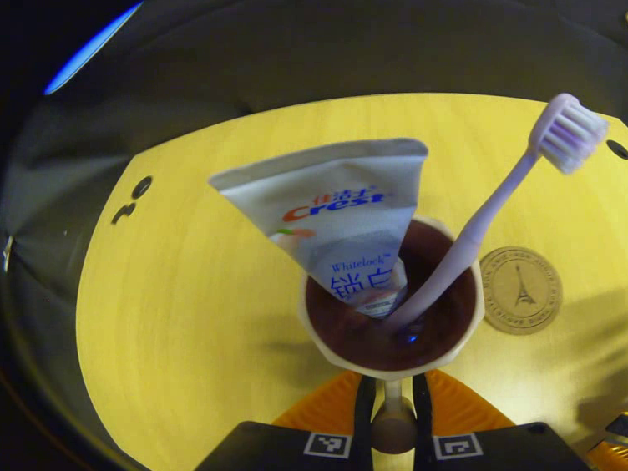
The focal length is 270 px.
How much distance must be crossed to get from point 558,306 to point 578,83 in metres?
0.422

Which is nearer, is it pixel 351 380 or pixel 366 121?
pixel 351 380

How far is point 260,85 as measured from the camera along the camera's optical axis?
1.078 ft

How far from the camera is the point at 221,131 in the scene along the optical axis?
377mm

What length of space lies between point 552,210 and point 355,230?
239 millimetres

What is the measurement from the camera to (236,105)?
0.365 m

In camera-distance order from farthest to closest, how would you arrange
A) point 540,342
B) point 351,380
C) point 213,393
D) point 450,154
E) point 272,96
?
point 272,96, point 450,154, point 213,393, point 540,342, point 351,380

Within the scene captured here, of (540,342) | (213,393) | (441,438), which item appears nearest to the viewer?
(441,438)

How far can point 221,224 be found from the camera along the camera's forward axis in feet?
0.905

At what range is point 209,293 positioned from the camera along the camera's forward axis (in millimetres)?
239

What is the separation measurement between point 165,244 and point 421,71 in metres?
0.409

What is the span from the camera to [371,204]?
66mm

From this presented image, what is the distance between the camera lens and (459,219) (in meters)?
0.204

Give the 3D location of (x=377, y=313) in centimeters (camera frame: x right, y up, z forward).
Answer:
(2.7, -4.1, 11.5)

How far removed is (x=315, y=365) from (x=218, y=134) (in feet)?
1.233

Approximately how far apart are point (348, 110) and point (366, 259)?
1.017 feet

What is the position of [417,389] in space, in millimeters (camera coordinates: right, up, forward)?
(41, -78, 94)

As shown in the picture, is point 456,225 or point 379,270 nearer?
point 379,270

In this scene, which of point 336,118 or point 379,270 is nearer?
point 379,270

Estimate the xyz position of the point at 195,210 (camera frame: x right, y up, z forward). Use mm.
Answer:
(-145, 34, 299)

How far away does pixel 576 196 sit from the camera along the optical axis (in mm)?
176

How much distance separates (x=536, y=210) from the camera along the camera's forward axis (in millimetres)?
185

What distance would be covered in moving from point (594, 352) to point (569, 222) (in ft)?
0.484
